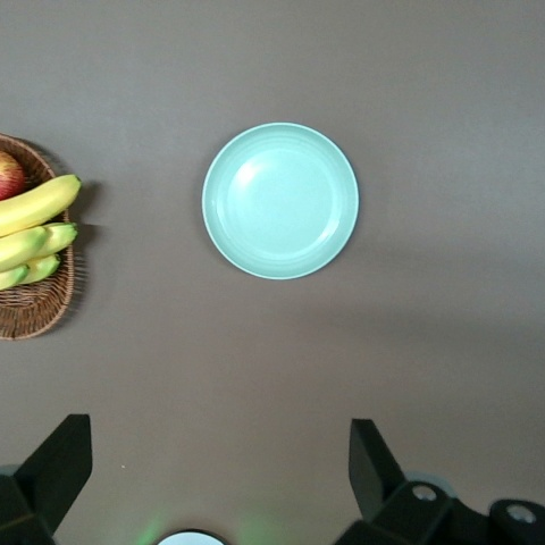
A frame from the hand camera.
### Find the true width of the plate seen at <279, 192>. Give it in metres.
0.199

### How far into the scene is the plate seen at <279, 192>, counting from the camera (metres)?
0.579

